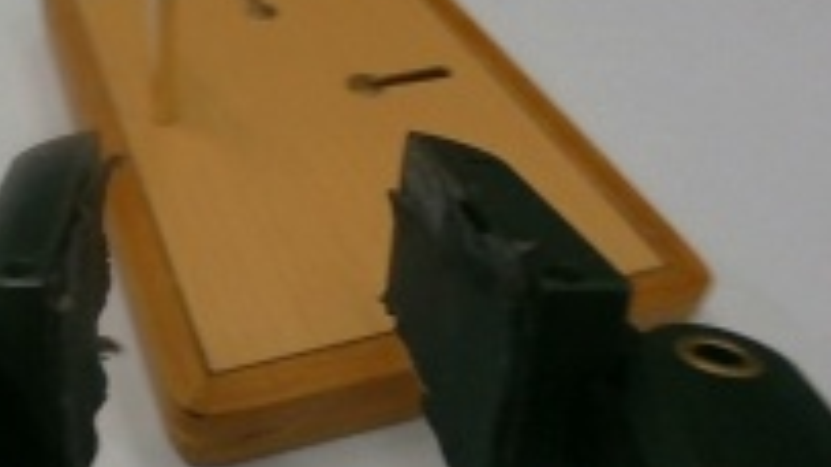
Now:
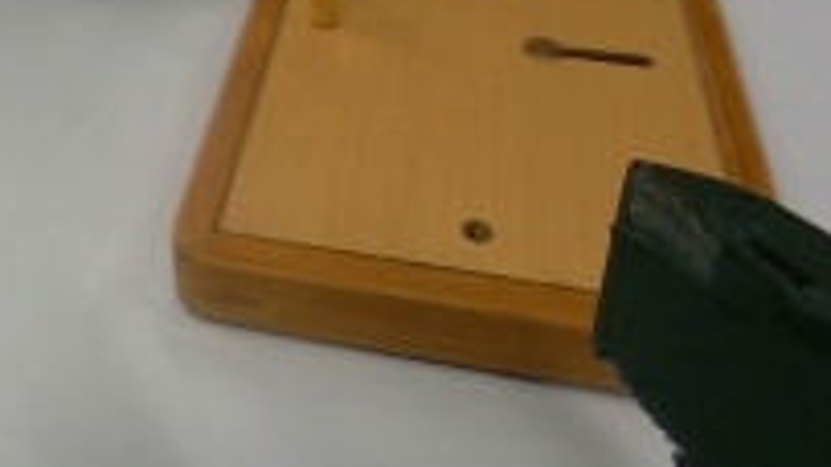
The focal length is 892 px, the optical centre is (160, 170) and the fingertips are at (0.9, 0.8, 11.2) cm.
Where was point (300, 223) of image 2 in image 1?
[282, 332]
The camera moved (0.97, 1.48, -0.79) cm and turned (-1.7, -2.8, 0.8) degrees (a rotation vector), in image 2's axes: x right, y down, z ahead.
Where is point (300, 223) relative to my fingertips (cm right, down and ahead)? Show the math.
In image 1: (282, 332)
Lens distortion: small
With the camera's turn undone = (282, 332) rotated by (1.7, 2.8, -0.8) degrees = (328, 304)
Parallax in y = 304 - 223 = 81 px
Pixels from centre = 304 - 170 = 134 px
Depth = (focal length × move down - pixels from centre × move ahead) / parallax = (892 × 1.48 - 134 × (-0.79)) / 81 = (1320.16 - (-105.86)) / 81 = 1426.02 / 81 = 17.6 cm
Right of the camera = (x - centre x) × depth / focal length = (300 - 160) × 17.6 / 892 = 2.8 cm
Down from the camera = (y - centre y) × depth / focal length = (223 - 170) × 17.6 / 892 = 1.0 cm
Offset = (right, down, depth) - fingertips = (2.8, 1.0, 17.6) - (0.9, 0.8, 11.2) = (1.9, 0.2, 6.4) cm
Between the fingers? no
